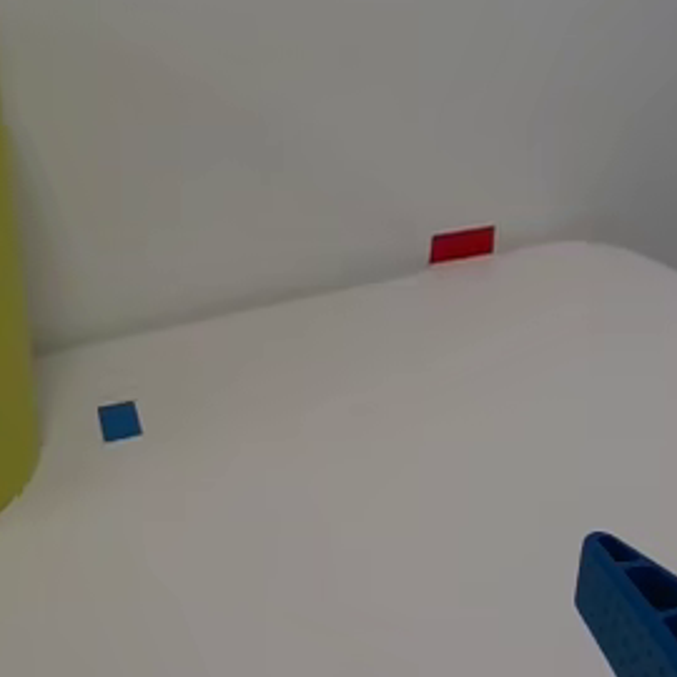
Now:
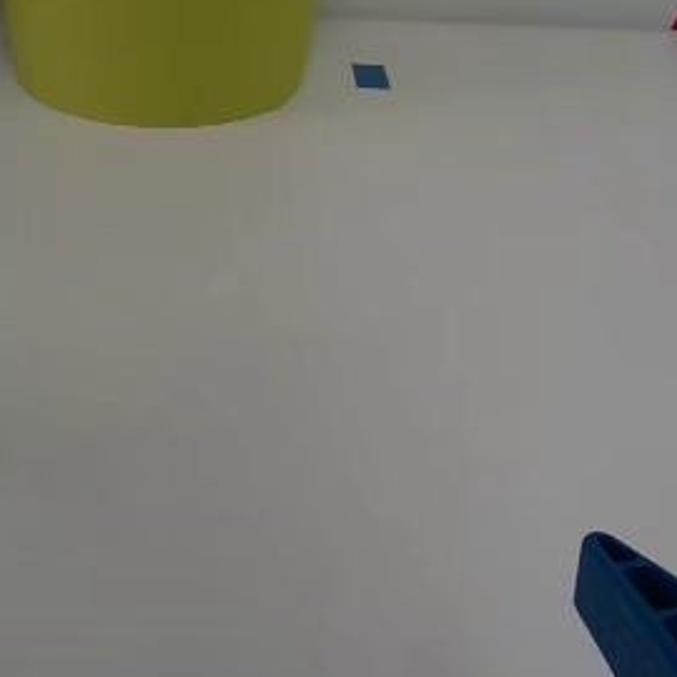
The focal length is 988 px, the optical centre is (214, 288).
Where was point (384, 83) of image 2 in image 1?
[136, 427]
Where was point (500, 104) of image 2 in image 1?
[266, 417]
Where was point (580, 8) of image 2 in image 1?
[332, 267]
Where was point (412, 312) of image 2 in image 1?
out of view
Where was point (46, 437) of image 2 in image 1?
out of view
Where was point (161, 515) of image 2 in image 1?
out of view
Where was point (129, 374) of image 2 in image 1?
out of view
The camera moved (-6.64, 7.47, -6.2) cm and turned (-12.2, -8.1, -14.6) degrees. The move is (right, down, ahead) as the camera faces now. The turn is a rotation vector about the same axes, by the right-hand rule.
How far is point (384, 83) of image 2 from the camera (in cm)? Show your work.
Match in image 1: (136, 427)
Lens distortion: small
Corrected for the turn = (136, 427) rotated by (12.2, 8.1, 14.6) degrees = (269, 211)
Parallax in y = 211 − 83 = 128 px
Pixels from centre = 211 − 288 = -77 px
Depth = (focal length × move down − pixels from centre × move ahead) ÷ parallax = (988 × 7.47 − (-77) × (-6.2)) ÷ 128 = (7380.36 − 477.4) ÷ 128 = 6902.96 ÷ 128 = 53.9 cm
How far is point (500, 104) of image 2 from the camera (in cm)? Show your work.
Match in image 1: (266, 417)
Lens distortion: small
Corrected for the turn = (266, 417) rotated by (12.2, 8.1, 14.6) degrees = (398, 235)
Parallax in y = 235 − 104 = 131 px
Pixels from centre = 235 − 288 = -53 px
Depth = (focal length × move down − pixels from centre × move ahead) ÷ parallax = (988 × 7.47 − (-53) × (-6.2)) ÷ 131 = (7380.36 − 328.6) ÷ 131 = 7051.76 ÷ 131 = 53.8 cm
